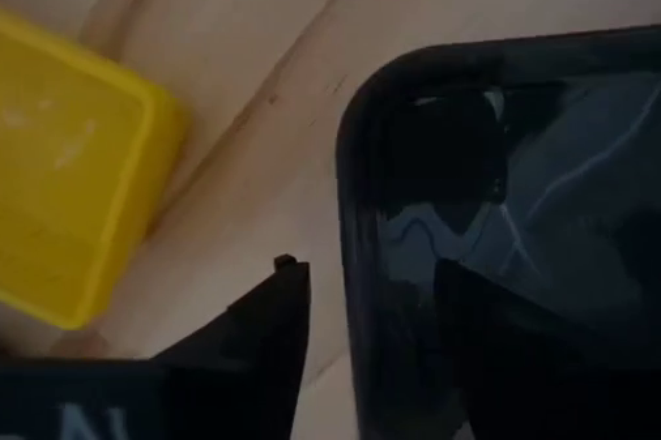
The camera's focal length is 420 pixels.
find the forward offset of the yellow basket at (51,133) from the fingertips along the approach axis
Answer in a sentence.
Along where the gripper points, the separation between its tips and the yellow basket at (51,133) is 14.2 centimeters.
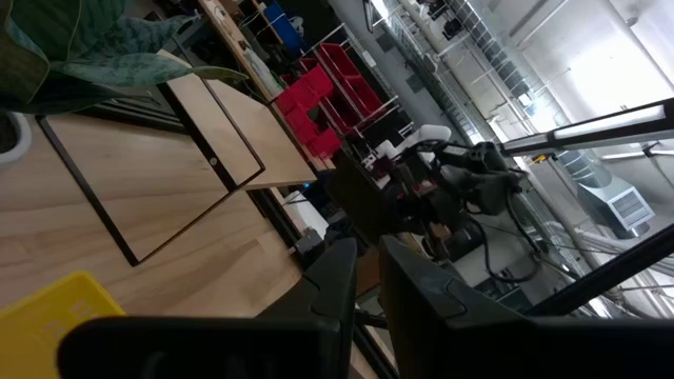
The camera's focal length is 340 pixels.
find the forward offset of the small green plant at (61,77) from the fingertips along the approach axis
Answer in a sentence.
Along where the gripper points, the separation between its tips and the small green plant at (61,77) is 12.6 centimeters.
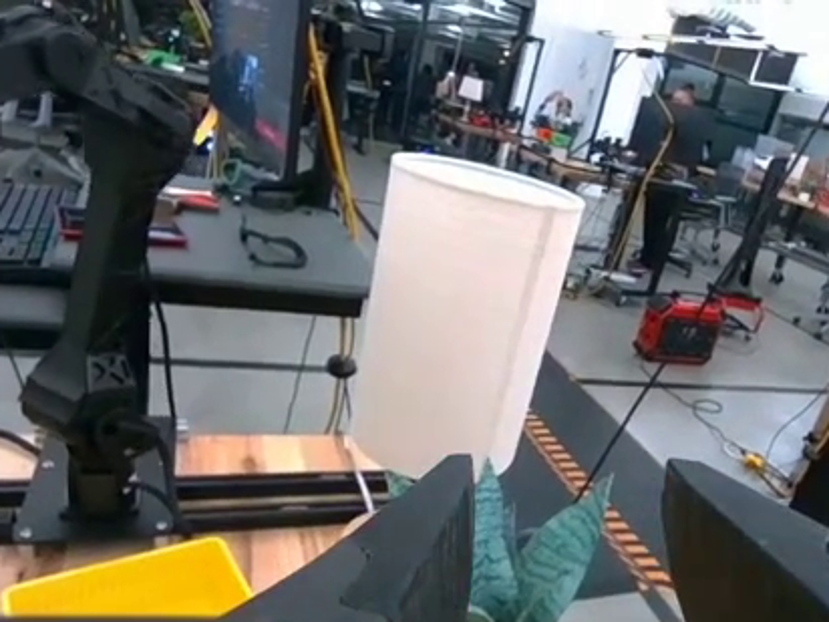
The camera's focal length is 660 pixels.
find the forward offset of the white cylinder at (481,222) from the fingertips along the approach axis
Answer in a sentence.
Along where the gripper points, the separation between its tips and the white cylinder at (481,222) is 37.7 centimeters.
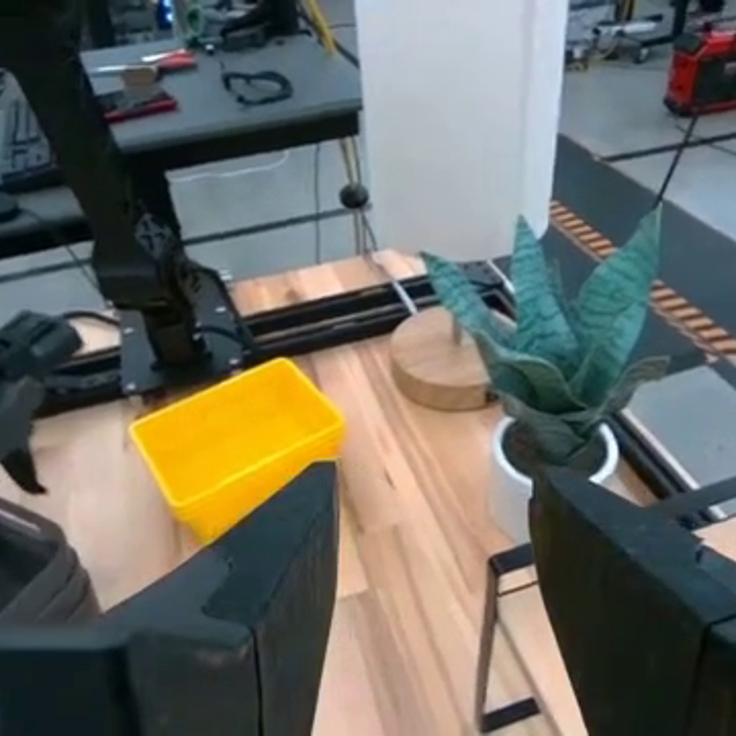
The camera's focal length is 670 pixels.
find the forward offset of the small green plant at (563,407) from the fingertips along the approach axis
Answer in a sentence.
Along where the gripper points, the separation between its tips and the small green plant at (563,407) is 31.6 centimeters.
